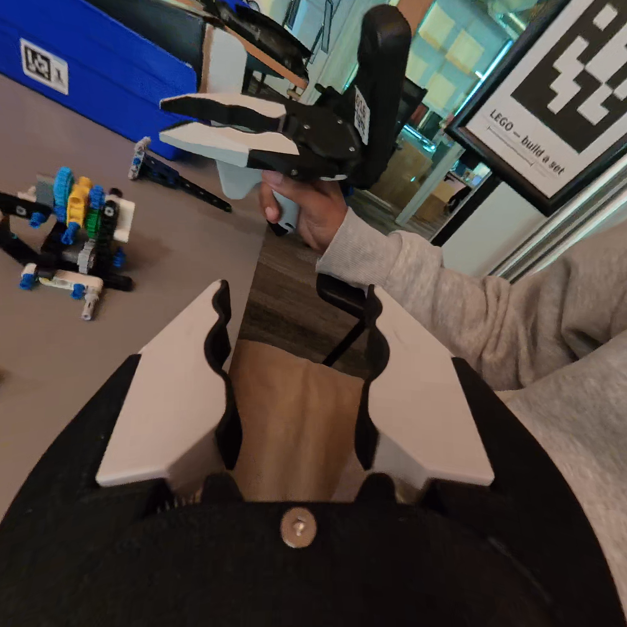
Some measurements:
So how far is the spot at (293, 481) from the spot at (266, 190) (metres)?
0.254 m.
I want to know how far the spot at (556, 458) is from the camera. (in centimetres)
18.5 cm.
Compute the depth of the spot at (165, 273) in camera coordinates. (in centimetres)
24.1 cm.
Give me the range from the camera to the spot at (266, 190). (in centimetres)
30.4 cm.
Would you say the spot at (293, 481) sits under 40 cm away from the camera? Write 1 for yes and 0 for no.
1
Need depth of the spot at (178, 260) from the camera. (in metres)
0.261 m.
